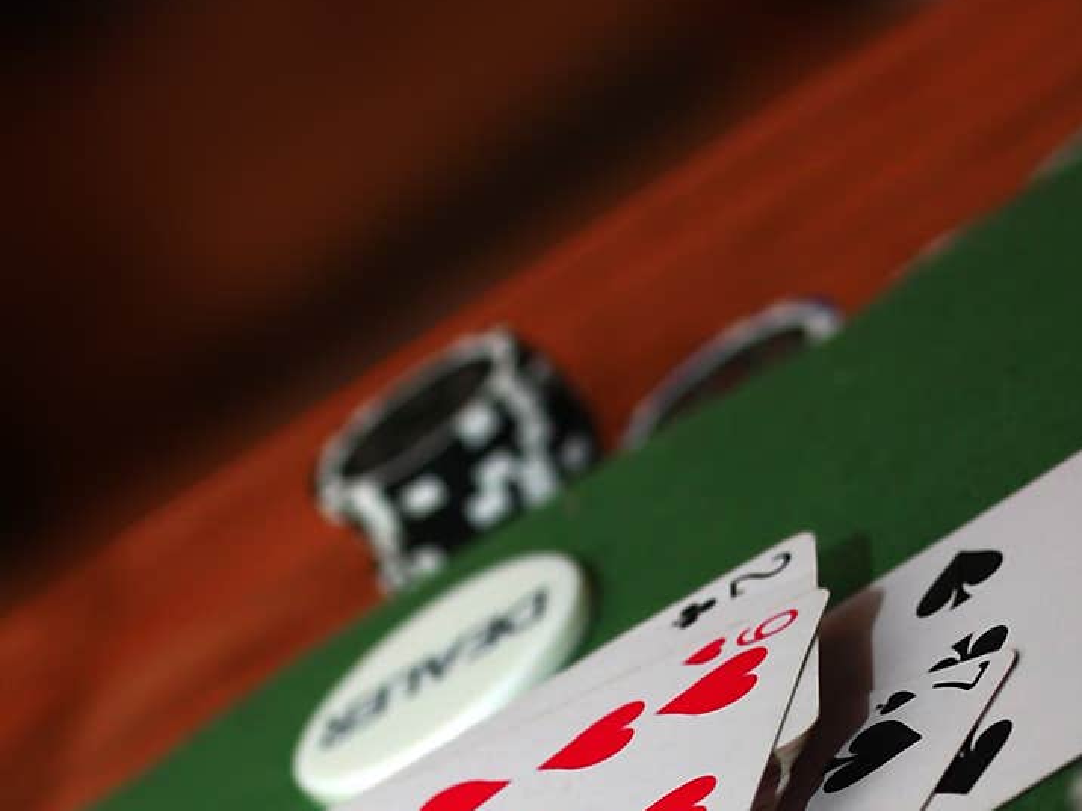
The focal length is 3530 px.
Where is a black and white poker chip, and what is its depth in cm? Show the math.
Position in the image: (454, 453)
Edges: (340, 521), (568, 384)
Size in the image = sqrt((568 - 340)^2 + (521 - 384)^2) = 266 px
Actual size: about 4.3 cm
Depth = focal length * actual size / size in the image = 3530 * 4.3 / 266 = 57.1 cm
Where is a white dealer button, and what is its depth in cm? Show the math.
Position in the image: (445, 674)
Edges: (296, 780), (582, 573)
Size in the image = sqrt((582 - 296)^2 + (780 - 573)^2) = 353 px
Actual size: about 4.9 cm
Depth = focal length * actual size / size in the image = 3530 * 4.9 / 353 = 49.0 cm
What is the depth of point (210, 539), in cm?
68.8
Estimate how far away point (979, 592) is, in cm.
41.6
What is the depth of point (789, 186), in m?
0.646
